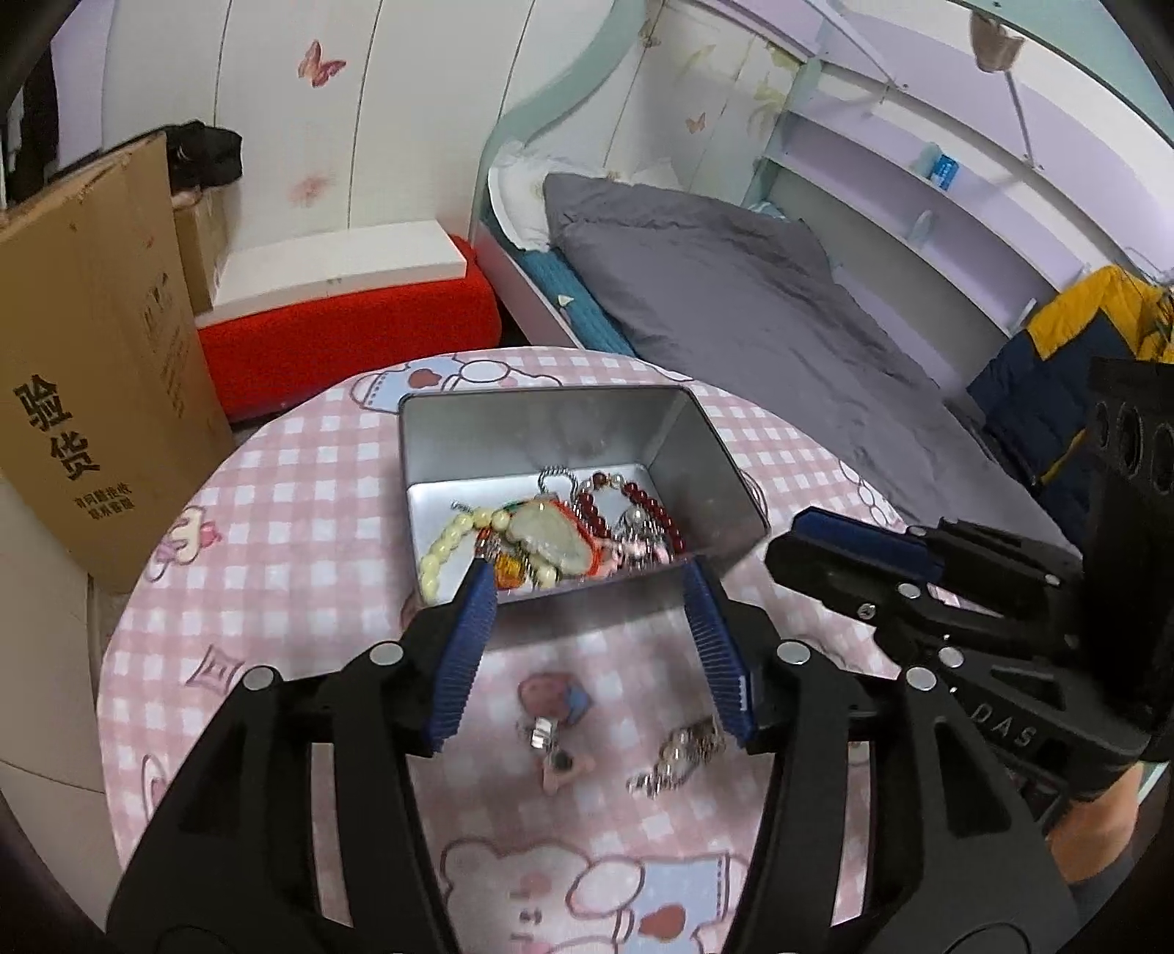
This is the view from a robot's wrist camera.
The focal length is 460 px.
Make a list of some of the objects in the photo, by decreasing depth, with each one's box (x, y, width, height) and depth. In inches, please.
1. white pillow: [488, 142, 118, 109], 42.1 in
2. gray blanket: [545, 175, 524, 370], 37.6 in
3. red storage stool: [199, 236, 303, 185], 32.1 in
4. white flat box: [196, 220, 271, 107], 30.6 in
5. gray metal box: [399, 385, 369, 245], 8.6 in
6. pale jade pendant: [506, 500, 88, 77], 8.2 in
7. silver bracelet: [627, 717, 98, 81], 6.6 in

